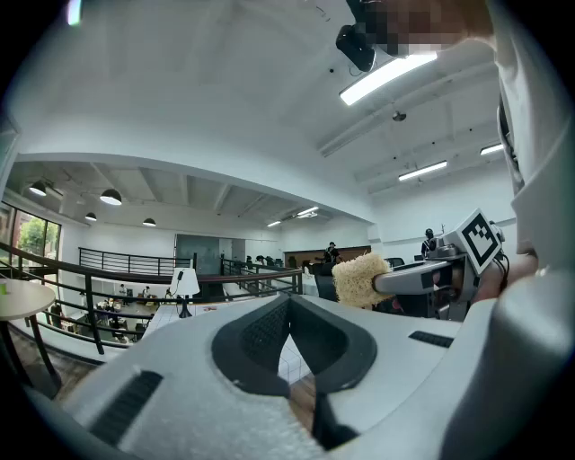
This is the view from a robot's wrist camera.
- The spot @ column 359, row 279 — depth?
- I'd estimate 0.17 meters.
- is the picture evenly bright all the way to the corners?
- no, the corners fade to black around the wide fisheye view.
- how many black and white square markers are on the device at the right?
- just one
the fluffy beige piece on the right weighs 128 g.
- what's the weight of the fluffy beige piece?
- it weighs 128 g.
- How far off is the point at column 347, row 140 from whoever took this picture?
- 2.38 meters, roughly.
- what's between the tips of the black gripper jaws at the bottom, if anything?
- no object, they look empty
